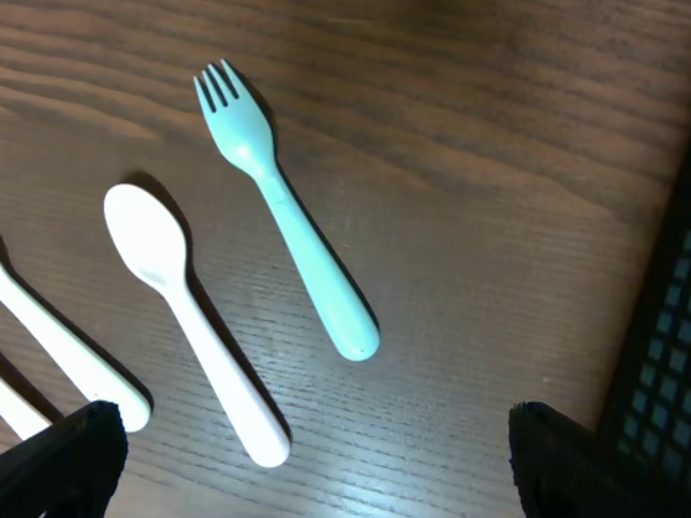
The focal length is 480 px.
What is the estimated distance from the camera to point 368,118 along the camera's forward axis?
22.9cm

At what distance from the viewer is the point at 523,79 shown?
0.748 ft

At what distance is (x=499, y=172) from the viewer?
23.3cm

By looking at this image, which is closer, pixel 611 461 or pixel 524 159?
pixel 611 461

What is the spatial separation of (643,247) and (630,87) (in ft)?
0.247

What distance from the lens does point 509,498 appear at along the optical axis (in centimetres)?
25.2

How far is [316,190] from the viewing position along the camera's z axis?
23.2 centimetres

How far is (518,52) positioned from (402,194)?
3.31 inches

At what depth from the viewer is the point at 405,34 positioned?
22.5cm

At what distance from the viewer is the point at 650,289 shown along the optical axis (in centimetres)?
23.8

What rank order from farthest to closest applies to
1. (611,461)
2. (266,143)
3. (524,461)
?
(266,143) → (524,461) → (611,461)

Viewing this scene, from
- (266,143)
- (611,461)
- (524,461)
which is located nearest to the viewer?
(611,461)

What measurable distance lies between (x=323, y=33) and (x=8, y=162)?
0.557 ft

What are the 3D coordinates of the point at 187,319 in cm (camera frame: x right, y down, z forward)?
(-7.9, 3.0, 23.2)

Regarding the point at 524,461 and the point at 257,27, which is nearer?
the point at 524,461

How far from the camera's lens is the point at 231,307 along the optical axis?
0.780ft

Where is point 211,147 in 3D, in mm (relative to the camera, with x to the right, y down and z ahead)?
(-65, -54, 228)

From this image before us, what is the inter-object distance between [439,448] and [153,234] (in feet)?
0.591

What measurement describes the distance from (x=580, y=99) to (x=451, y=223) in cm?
8.2

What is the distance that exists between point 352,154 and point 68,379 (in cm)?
18.8

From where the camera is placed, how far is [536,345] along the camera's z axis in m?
0.243

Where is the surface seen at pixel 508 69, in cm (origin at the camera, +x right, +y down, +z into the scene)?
(7.5, -8.8, 22.7)

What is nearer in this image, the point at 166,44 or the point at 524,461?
the point at 524,461
